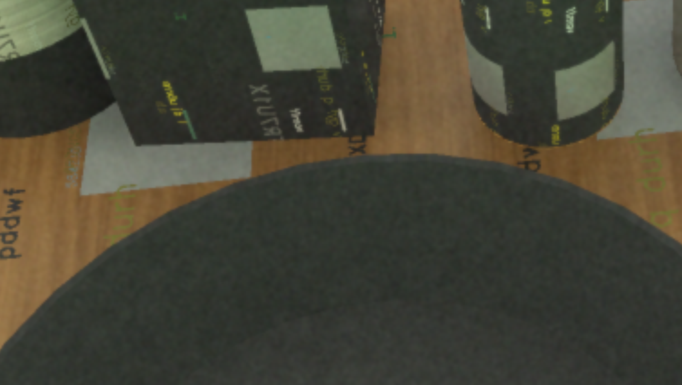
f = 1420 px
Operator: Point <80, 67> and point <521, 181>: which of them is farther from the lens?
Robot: point <80, 67>
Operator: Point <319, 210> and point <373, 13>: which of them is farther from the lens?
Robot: point <373, 13>
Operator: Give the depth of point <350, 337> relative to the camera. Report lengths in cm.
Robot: 44.7
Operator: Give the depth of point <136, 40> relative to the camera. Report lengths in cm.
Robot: 47.3
